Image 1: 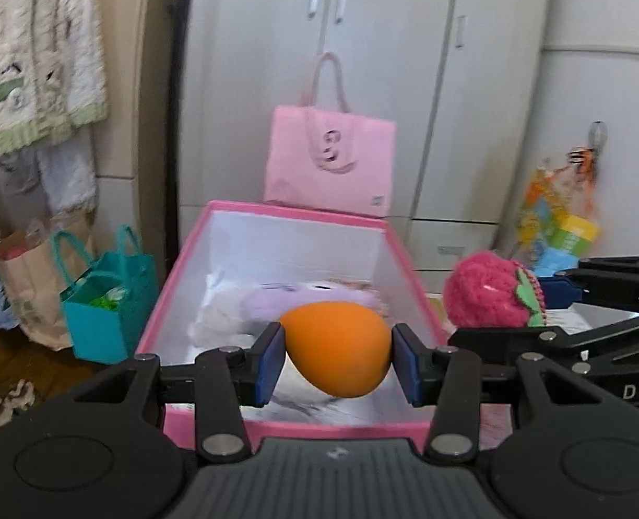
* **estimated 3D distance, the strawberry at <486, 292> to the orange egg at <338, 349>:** 0.075 m
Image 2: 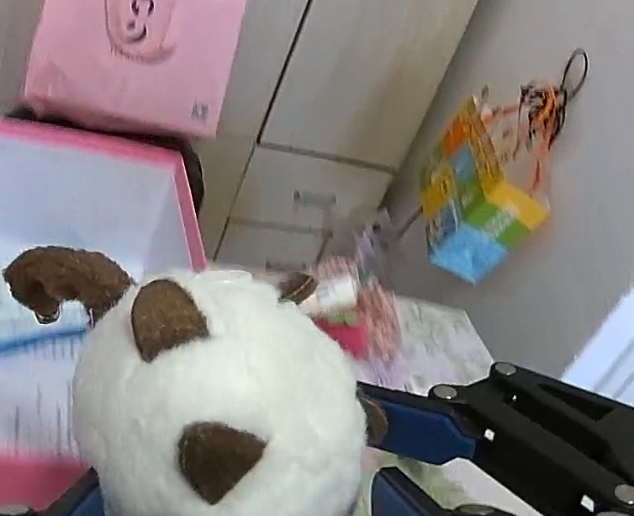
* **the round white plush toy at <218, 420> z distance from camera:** 0.123 m
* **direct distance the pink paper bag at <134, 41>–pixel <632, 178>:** 0.778 m
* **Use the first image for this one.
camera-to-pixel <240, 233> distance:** 0.439 m
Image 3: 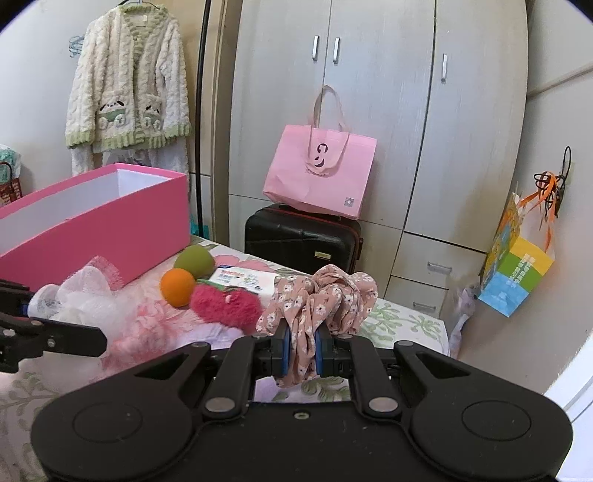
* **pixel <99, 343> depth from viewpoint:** 0.125 m
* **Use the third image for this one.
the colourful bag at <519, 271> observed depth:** 0.452 m
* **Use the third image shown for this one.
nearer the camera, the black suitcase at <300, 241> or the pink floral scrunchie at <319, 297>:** the pink floral scrunchie
